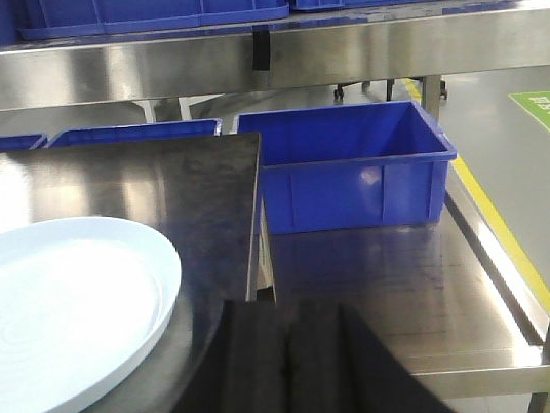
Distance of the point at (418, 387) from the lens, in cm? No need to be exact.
8 cm

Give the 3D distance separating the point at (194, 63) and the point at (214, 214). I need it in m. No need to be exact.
0.19 m

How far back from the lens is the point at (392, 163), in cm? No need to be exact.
104 cm

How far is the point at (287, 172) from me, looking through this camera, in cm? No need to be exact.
106 cm

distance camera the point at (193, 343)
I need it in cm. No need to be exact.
28 cm

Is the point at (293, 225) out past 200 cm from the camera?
no

